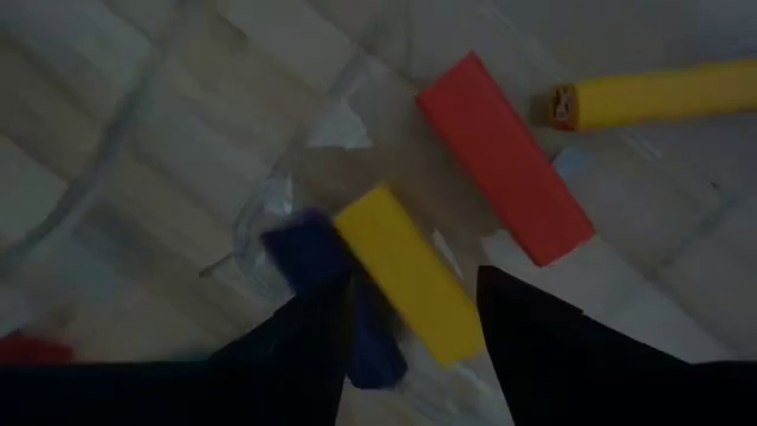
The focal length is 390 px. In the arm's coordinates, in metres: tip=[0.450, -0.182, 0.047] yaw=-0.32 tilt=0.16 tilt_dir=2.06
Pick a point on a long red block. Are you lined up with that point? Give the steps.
Long red block: at (479, 126)
Going straight down, the gripper lands at: (420, 245)
Offset right in the picture ≈ 0.019 m
Offset up in the picture ≈ 0.042 m
Picture right, in the arm's axes = (cos(yaw), sin(yaw)) = (cos(-0.32), sin(-0.32)) = (0.949, -0.315)
Picture up, in the arm's axes = (-sin(yaw), cos(yaw)) = (0.315, 0.949)
Move = offset right · picture right + offset up · picture up = 0.019 · (0.949, -0.315) + 0.042 · (0.315, 0.949) = (0.031, 0.034) m
Goal = tip + move = (0.450, -0.182) + (0.031, 0.034) = (0.481, -0.148) m
Distance to move = √(0.031² + 0.034²) = 0.046 m
Lined up (within 0.02 m)? 0.046 ≥ 0.02, so no
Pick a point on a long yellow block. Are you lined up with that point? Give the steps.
Long yellow block: at (419, 284)
Going straight down, the gripper lands at: (420, 245)
Offset right in the picture ≈ 0.000 m
Offset up in the picture ≈ -0.016 m
Picture right, in the arm's axes = (cos(yaw), sin(yaw)) = (cos(-0.32), sin(-0.32)) = (0.949, -0.315)
Picture up, in the arm's axes = (-sin(yaw), cos(yaw)) = (0.315, 0.949)
Move = offset right · picture right + offset up · picture up = 0.000 · (0.949, -0.315) + (-0.016) · (0.315, 0.949) = (-0.005, -0.015) m
Goal = tip + move = (0.450, -0.182) + (-0.005, -0.015) = (0.445, -0.197) m
Distance to move = √((-0.005)² + (-0.015)²) = 0.016 m
Lined up (within 0.02 m)? 0.016 < 0.02, so yes
